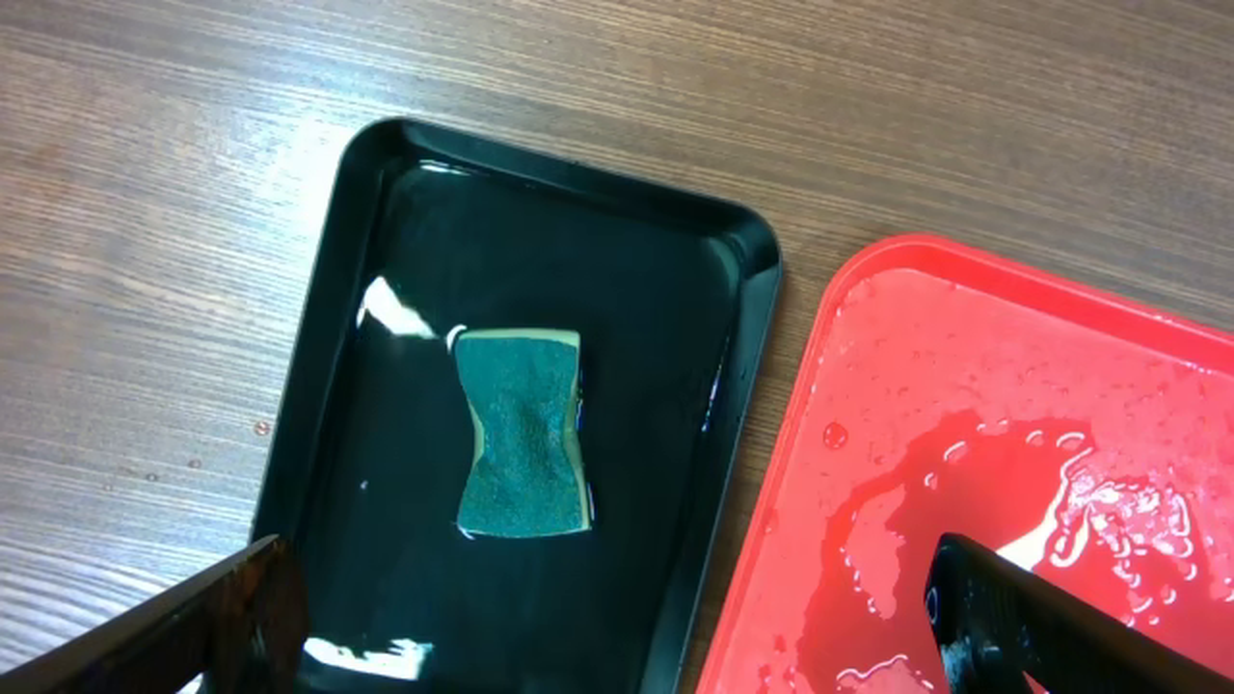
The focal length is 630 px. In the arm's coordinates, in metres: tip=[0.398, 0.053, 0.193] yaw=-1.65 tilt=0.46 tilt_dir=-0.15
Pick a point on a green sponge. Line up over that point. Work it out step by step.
Green sponge: at (525, 494)
Spot straight below the gripper: (600, 419)
Offset right in the image ≈ -0.033 m
Offset up in the image ≈ -0.030 m
Image right, in the arm's axes = (cos(yaw), sin(yaw)) = (cos(-1.65), sin(-1.65)) = (-0.079, -0.997)
Image up, in the arm's axes = (-sin(yaw), cos(yaw)) = (0.997, -0.079)
Move = offset right * image right + offset up * image up = -0.033 * (-0.079, -0.997) + (-0.030) * (0.997, -0.079) = (-0.027, 0.035) m
Goal = tip + move = (0.398, 0.053) + (-0.027, 0.035) = (0.371, 0.088) m
Distance to move = sqrt((-0.027)^2 + 0.035^2) = 0.044 m
Already lined up (within 0.02 m)? 0.044 >= 0.02, so no
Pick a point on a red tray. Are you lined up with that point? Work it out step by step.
Red tray: at (1009, 417)
Spot straight below the gripper: (600, 419)
Offset right in the image ≈ 0.201 m
Offset up in the image ≈ 0.003 m
Image right, in the arm's axes = (cos(yaw), sin(yaw)) = (cos(-1.65), sin(-1.65)) = (-0.079, -0.997)
Image up, in the arm's axes = (-sin(yaw), cos(yaw)) = (0.997, -0.079)
Move = offset right * image right + offset up * image up = 0.201 * (-0.079, -0.997) + 0.003 * (0.997, -0.079) = (-0.013, -0.201) m
Goal = tip + move = (0.398, 0.053) + (-0.013, -0.201) = (0.385, -0.148) m
Distance to move = sqrt((-0.013)^2 + (-0.201)^2) = 0.201 m
Lined up (within 0.02 m)? 0.201 >= 0.02, so no
